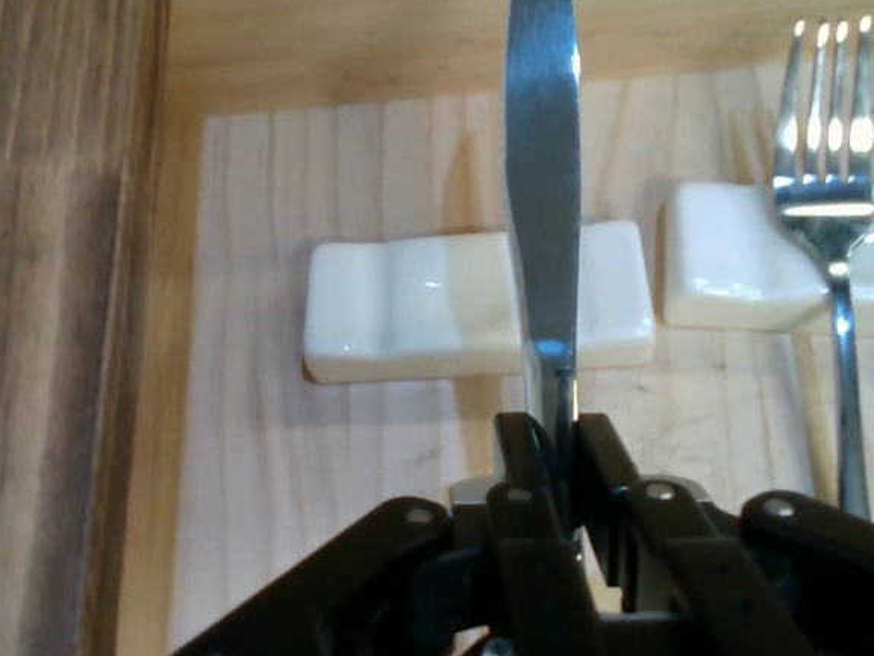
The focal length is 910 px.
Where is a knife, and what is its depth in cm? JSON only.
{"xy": [543, 164], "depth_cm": 16.6}
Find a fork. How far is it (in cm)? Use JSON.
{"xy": [821, 178], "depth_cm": 26.6}
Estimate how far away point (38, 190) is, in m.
0.204
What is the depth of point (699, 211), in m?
0.280
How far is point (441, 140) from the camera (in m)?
0.324
